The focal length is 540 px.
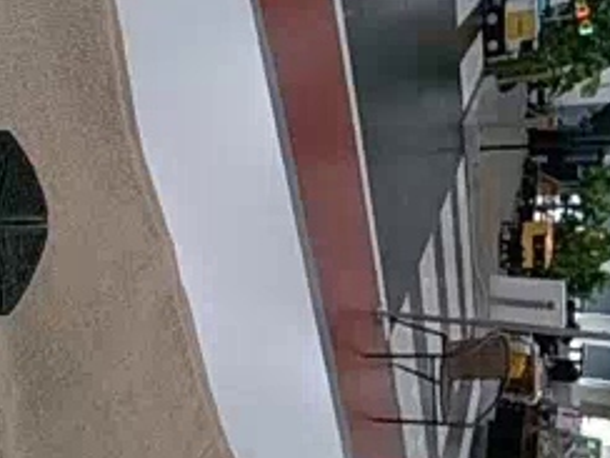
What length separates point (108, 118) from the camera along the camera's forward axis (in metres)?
0.278

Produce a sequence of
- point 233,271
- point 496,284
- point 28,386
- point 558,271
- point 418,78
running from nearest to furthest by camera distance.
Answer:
point 28,386, point 233,271, point 418,78, point 496,284, point 558,271

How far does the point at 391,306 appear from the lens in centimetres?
395.5

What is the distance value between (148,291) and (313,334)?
0.301 metres

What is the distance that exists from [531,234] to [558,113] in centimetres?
191.9

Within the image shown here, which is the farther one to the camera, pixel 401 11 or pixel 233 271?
pixel 401 11

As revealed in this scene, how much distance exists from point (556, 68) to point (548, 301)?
3.378 meters

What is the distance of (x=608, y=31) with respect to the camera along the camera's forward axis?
8682mm

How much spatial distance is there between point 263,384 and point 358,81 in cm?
297.3

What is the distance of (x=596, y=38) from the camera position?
27.877 feet

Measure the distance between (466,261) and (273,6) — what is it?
205.17 inches

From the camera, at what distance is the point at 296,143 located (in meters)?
2.457

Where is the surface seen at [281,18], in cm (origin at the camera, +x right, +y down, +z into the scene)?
(-10.7, -90.1, 231.9)

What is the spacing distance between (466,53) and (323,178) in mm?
4892

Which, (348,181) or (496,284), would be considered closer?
(348,181)

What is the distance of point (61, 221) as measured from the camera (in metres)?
0.256

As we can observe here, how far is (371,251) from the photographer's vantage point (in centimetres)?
352.8

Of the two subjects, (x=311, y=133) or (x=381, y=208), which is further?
(x=381, y=208)

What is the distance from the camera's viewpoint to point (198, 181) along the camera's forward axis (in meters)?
0.390

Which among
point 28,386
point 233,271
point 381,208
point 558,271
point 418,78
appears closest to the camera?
point 28,386

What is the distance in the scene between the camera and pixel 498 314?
7707mm

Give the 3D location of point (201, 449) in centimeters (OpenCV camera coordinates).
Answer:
(-7.2, 15.1, 36.7)

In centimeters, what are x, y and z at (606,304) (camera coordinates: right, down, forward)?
(588.3, 148.4, 1161.3)
